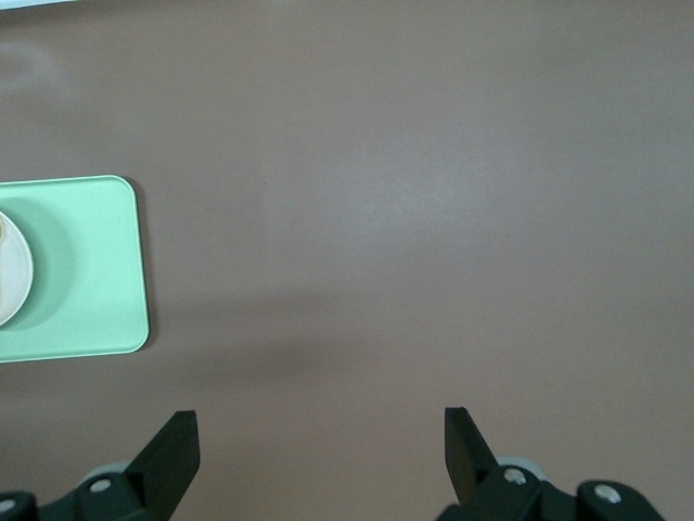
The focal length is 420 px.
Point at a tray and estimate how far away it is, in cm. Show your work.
Location: (85, 306)
Edges: (63, 179), (75, 356)
Size in pixels = sqrt((75 - 63)^2 + (356 - 179)^2) = 177 px
Real size: about 26.5 cm
Depth = focal length * real size / size in pixels = 420 * 26.5 / 177 = 62.9 cm
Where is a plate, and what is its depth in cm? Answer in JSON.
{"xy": [15, 254], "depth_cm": 61.9}
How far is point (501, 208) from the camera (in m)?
0.63
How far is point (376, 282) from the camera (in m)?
0.63
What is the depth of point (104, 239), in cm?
62.0
